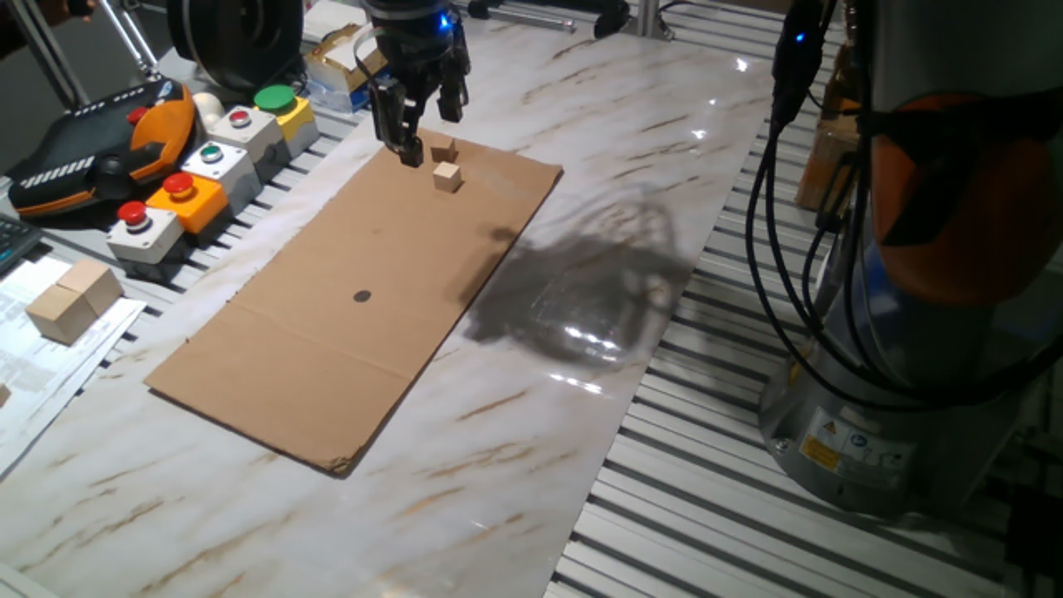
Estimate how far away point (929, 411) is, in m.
0.671
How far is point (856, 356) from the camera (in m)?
0.676
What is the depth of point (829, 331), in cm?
69.8
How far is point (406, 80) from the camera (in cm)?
75.1
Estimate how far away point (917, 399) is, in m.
0.663
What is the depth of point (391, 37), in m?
0.722
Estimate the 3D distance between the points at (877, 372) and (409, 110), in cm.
50.9
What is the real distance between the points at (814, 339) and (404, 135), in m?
0.450
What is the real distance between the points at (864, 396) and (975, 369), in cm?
9.3
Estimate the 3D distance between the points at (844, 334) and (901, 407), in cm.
7.9
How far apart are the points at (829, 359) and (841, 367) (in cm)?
1.3
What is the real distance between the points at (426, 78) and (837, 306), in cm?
45.2
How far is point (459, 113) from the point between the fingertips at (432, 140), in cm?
4.6
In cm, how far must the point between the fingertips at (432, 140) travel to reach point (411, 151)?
5.3
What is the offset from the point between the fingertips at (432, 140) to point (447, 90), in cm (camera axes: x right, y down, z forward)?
1.7, -5.5, -0.2
